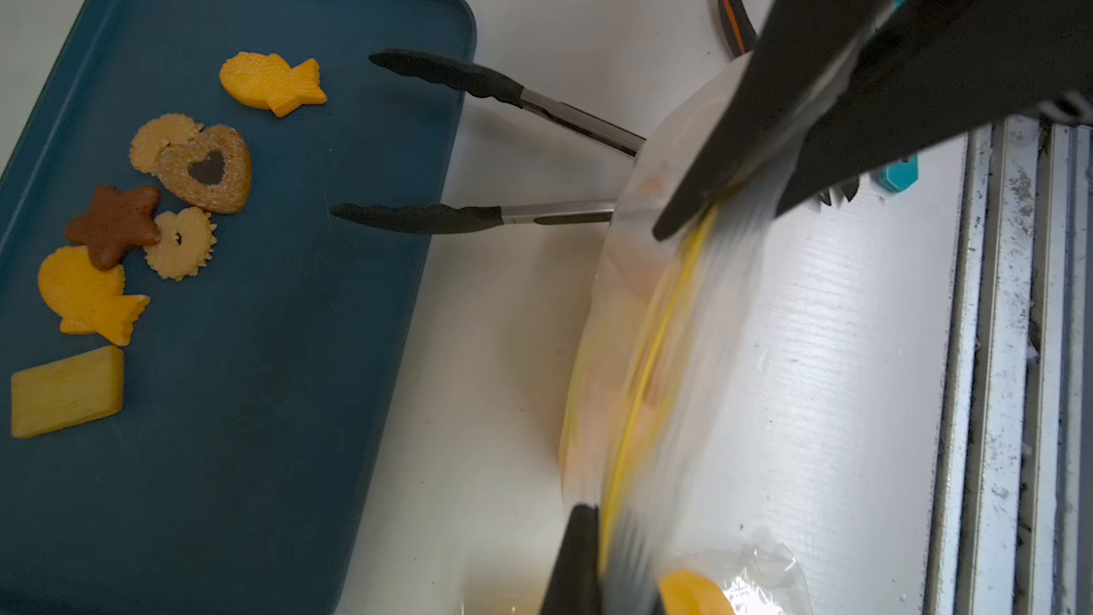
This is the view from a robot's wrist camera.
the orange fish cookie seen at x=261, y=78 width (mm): 35
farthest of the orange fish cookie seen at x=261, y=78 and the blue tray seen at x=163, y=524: orange fish cookie
